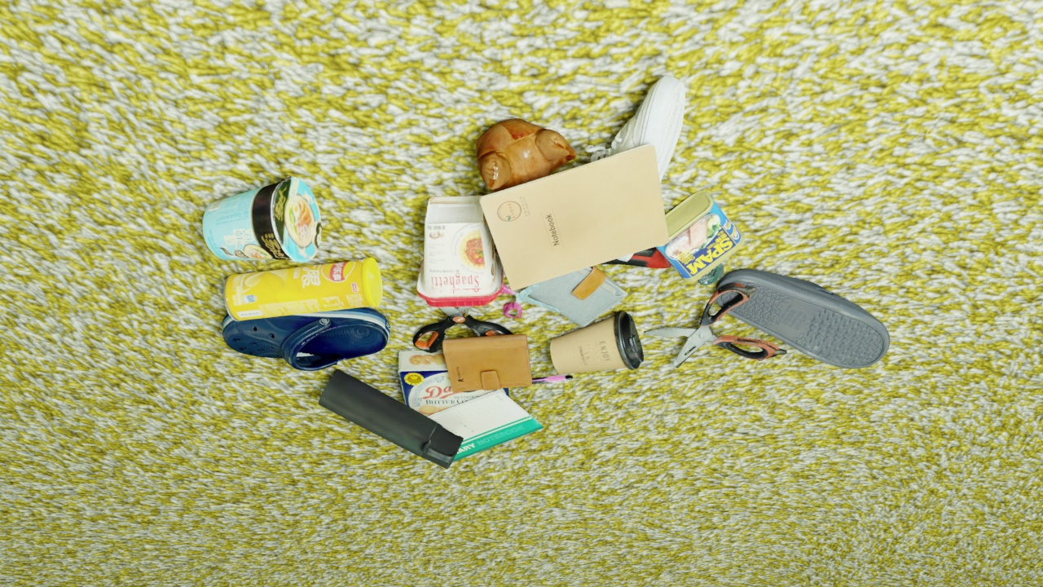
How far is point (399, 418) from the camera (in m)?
1.210
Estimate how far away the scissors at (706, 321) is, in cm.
115.5
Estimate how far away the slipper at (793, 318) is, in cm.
112.5
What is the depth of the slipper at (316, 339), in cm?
114.9
